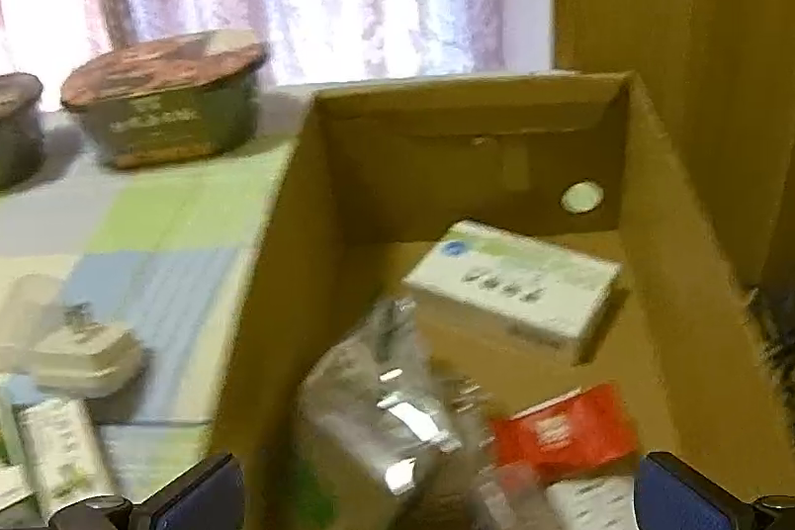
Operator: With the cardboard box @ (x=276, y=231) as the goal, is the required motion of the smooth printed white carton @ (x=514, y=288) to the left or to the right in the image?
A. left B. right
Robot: A.
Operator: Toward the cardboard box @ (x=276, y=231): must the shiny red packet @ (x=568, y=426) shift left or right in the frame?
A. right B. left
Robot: B.
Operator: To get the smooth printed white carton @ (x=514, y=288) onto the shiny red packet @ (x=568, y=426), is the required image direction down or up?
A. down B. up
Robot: A.
